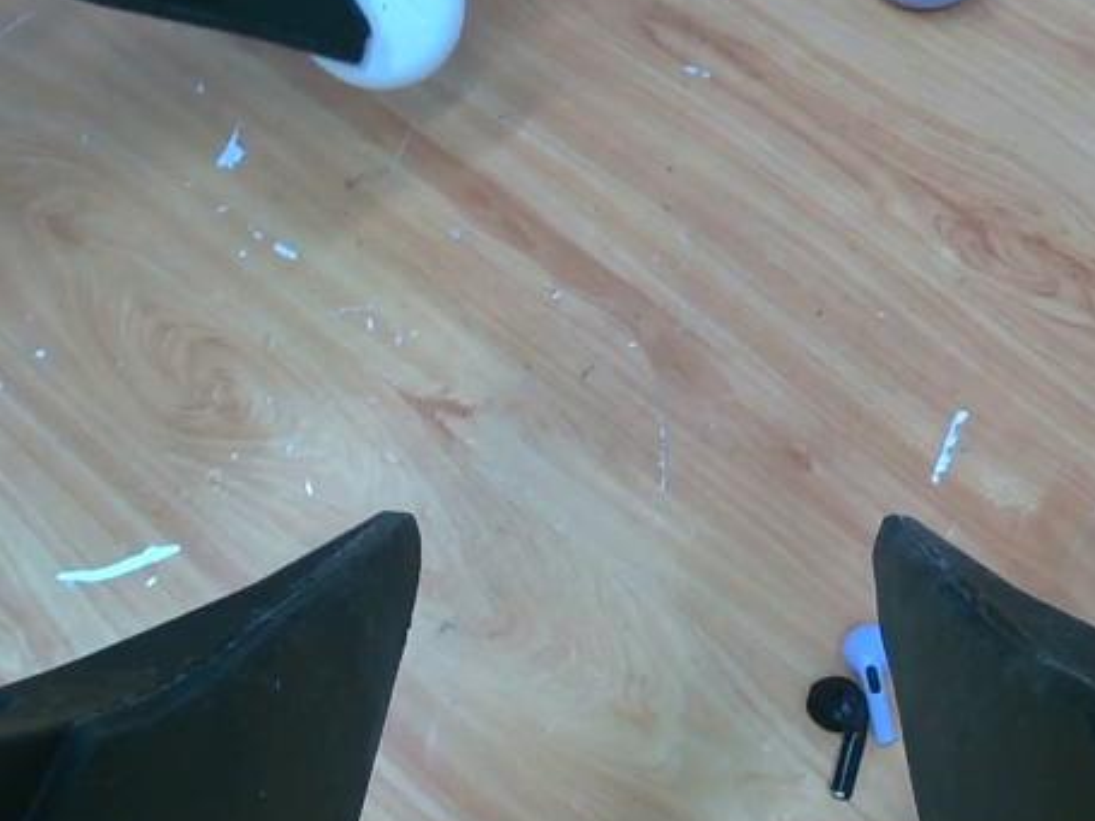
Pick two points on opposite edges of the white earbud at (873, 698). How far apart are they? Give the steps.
True span ≈ 3.3 cm
Edge pixels: (858, 628), (884, 745)
Apparent span = √((884 − 858)² + (745 − 628)²) = 120 px
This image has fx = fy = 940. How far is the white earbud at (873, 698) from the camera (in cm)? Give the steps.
Distance = focal length × true span ÷ apparent span = 940 × 3.3 ÷ 120 = 25.9 cm
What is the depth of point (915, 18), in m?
0.342
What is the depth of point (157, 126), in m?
0.310
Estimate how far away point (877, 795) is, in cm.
26.2
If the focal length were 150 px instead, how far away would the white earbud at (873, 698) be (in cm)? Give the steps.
Distance = focal length × true span ÷ apparent span = 150 × 3.3 ÷ 120 = 4.1 cm
